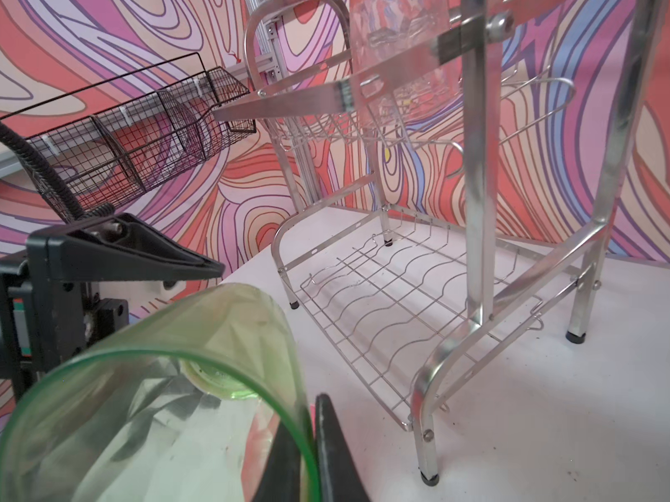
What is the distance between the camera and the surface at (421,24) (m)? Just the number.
0.20
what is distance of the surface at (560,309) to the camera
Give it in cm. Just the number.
39
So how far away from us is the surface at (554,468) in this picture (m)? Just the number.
0.27
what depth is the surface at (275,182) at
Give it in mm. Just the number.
780
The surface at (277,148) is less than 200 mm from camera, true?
No
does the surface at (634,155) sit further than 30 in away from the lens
No
